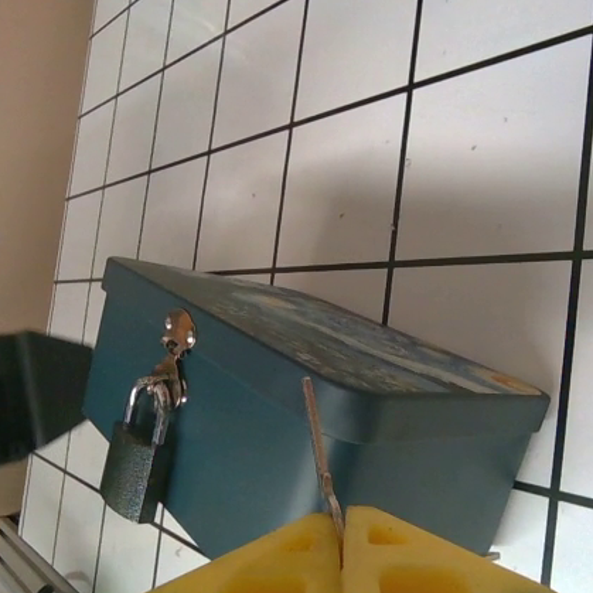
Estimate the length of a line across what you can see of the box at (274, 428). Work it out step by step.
Real size ≈ 19.3 cm
Edge pixels: (86, 393), (515, 473)
Size in pixels = √((515 - 86)² + (473 - 393)²) = 436 px
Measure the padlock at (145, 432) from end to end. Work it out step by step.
Real size ≈ 5.2 cm
Edge pixels: (126, 518), (158, 376)
Size in pixels = √((158 - 126)² + (518 - 376)²) = 146 px
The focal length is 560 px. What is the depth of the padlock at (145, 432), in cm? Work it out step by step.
Depth = focal length × real size / size in pixels = 560 × 5.2 / 146 = 19.9 cm
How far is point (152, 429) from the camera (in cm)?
19.8
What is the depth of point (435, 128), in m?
0.294
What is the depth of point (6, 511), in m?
0.696
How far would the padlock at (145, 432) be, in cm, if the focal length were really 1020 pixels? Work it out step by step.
Depth = focal length × real size / size in pixels = 1020 × 5.2 / 146 = 36.3 cm
